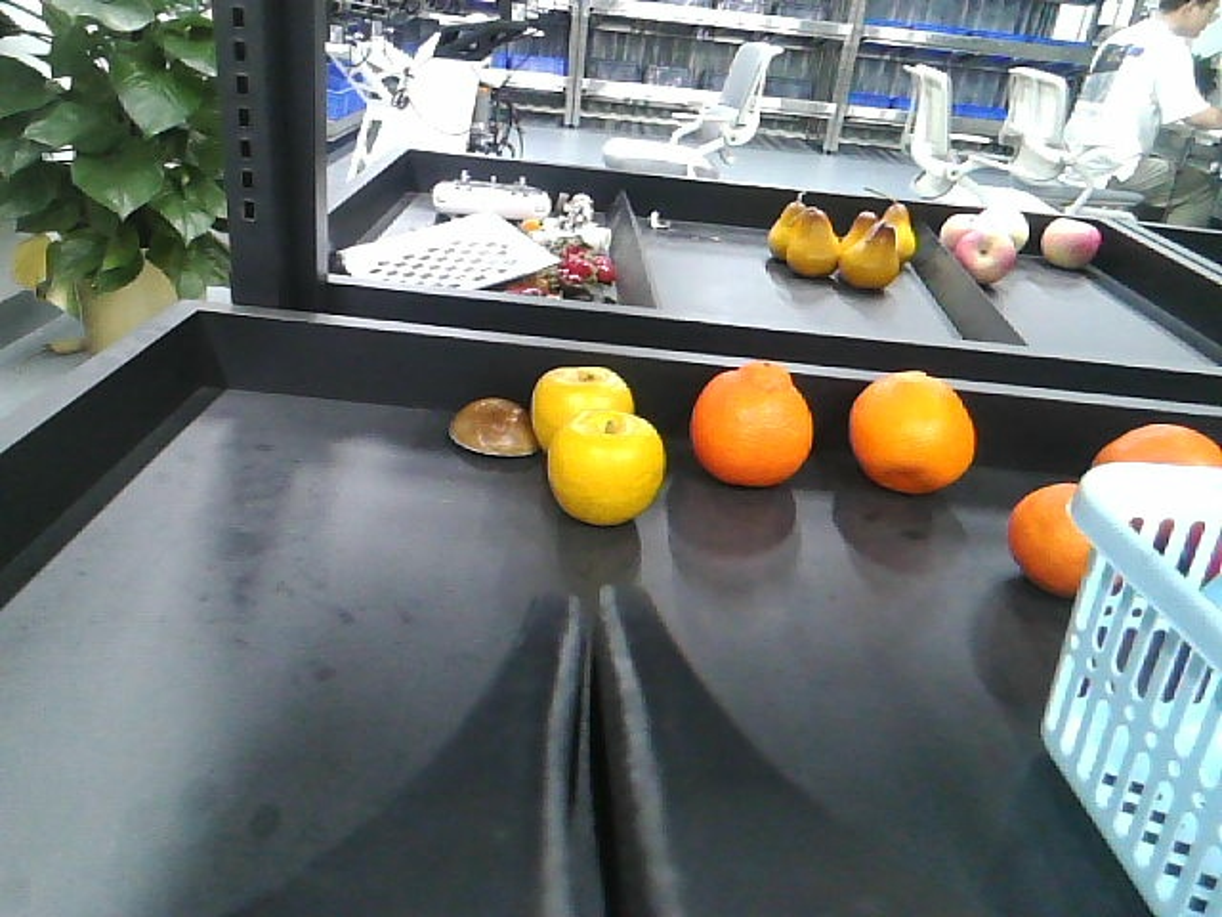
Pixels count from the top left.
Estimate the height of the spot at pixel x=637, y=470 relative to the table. About 4.7 cm
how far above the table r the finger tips About 26.7 cm
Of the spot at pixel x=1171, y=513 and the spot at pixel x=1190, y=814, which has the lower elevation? The spot at pixel x=1190, y=814
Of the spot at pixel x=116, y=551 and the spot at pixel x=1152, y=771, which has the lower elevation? The spot at pixel x=116, y=551
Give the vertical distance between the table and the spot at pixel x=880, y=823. About 0.0 cm
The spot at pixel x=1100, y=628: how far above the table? About 9.6 cm
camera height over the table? About 34.5 cm
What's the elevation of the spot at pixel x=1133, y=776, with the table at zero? About 5.3 cm
